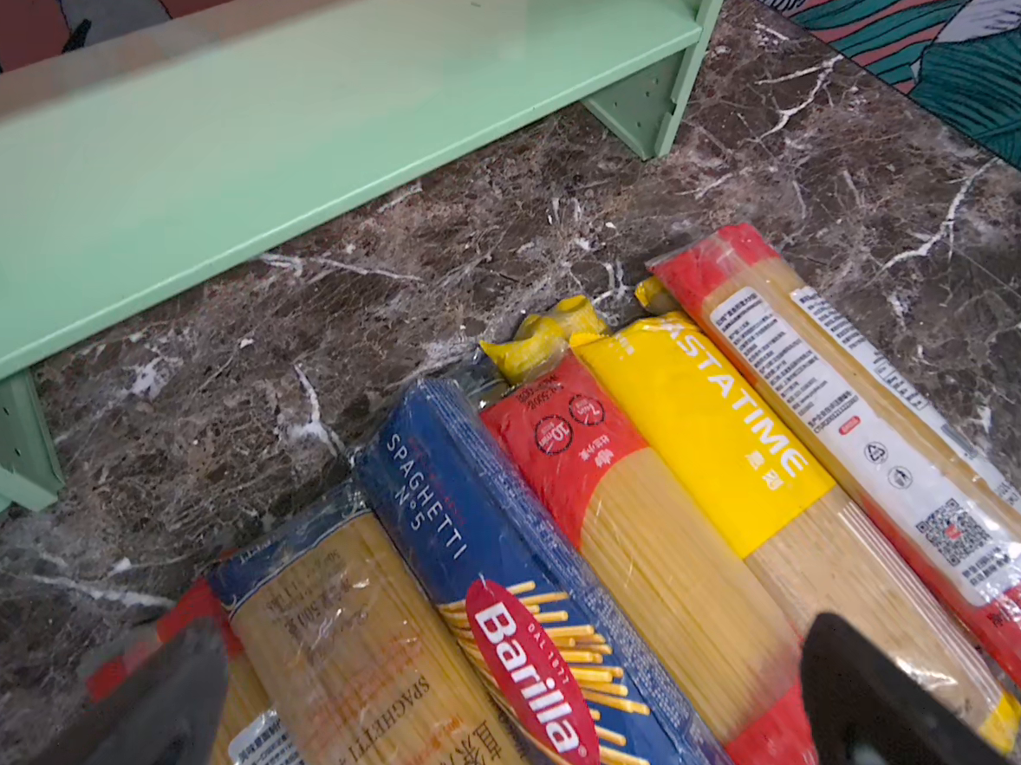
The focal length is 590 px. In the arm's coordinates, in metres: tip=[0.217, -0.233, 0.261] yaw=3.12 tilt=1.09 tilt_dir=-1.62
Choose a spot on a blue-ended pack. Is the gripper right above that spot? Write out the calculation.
Blue-ended pack: at (342, 666)
Where the gripper would land: (479, 720)
Error right in the image ≈ -0.061 m
Error up in the image ≈ 0.020 m
Image right, in the arm's axes = (cos(yaw), sin(yaw)) = (cos(3.12), sin(3.12)) = (-1.000, 0.022)
Image up, in the arm's axes = (-sin(yaw), cos(yaw)) = (-0.022, -1.000)
Move = error right × image right + error up × image up = -0.061 × (-1.000, 0.022) + 0.020 × (-0.022, -1.000) = (0.061, -0.021) m
Target = tip + move = (0.217, -0.233) + (0.061, -0.021) = (0.278, -0.254) m
Length of the move = √(0.061² + (-0.021)²) = 0.065 m
Lined up (within 0.02 m)? 0.065 ≥ 0.02, so no
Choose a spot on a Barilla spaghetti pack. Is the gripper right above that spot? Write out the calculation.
Barilla spaghetti pack: at (505, 584)
Where the gripper would land: (479, 720)
Error right in the image ≈ 0.010 m
Error up in the image ≈ 0.048 m
Image right, in the arm's axes = (cos(yaw), sin(yaw)) = (cos(3.12), sin(3.12)) = (-1.000, 0.022)
Image up, in the arm's axes = (-sin(yaw), cos(yaw)) = (-0.022, -1.000)
Move = error right × image right + error up × image up = 0.010 × (-1.000, 0.022) + 0.048 × (-0.022, -1.000) = (-0.011, -0.048) m
Target = tip + move = (0.217, -0.233) + (-0.011, -0.048) = (0.206, -0.281) m
Length of the move = √((-0.011)² + (-0.048)²) = 0.049 m
Lined up (within 0.02 m)? 0.049 ≥ 0.02, so no
